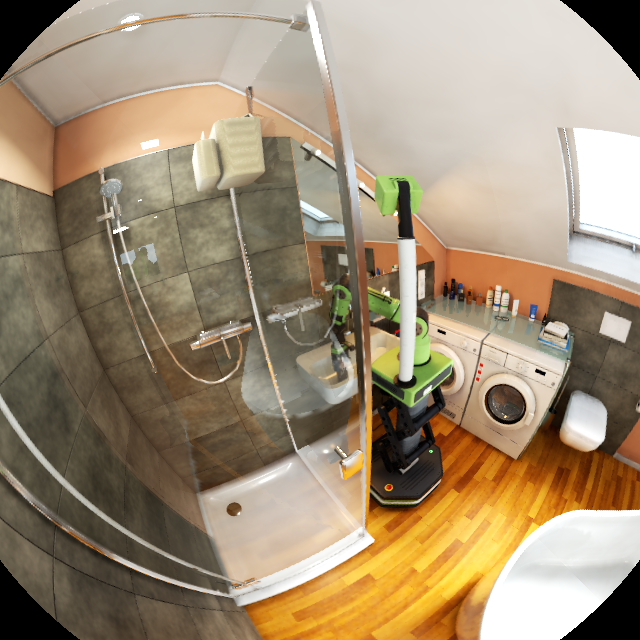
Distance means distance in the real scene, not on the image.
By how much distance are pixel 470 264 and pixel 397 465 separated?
168.9 centimetres

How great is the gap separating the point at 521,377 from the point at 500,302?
765 millimetres

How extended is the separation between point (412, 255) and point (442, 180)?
0.825m

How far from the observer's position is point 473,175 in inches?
34.32

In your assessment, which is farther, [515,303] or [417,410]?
[515,303]

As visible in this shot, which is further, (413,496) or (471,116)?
(413,496)

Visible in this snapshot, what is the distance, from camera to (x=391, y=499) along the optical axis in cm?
107.1

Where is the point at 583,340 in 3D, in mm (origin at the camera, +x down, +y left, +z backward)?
(150, -1930, -995)

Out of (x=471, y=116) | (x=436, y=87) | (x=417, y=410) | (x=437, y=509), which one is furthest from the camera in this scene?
(x=437, y=509)

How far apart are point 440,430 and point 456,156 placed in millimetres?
1924

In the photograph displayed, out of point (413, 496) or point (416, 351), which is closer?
point (416, 351)

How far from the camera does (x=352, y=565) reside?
854mm

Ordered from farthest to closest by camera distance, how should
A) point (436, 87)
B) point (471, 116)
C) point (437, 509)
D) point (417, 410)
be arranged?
point (437, 509)
point (417, 410)
point (471, 116)
point (436, 87)

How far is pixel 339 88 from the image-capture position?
0.852 ft

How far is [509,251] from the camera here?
4.477 ft

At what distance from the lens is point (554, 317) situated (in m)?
1.201

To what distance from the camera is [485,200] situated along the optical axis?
3.301 feet

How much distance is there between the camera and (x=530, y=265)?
50.86 inches

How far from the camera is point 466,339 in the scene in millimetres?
1432

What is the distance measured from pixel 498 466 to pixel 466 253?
5.765 feet

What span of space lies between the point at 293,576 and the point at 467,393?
1684mm

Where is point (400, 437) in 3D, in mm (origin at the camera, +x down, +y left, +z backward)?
(586, -401, -1059)

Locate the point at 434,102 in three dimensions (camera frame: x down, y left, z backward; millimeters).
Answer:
(-810, -426, -563)
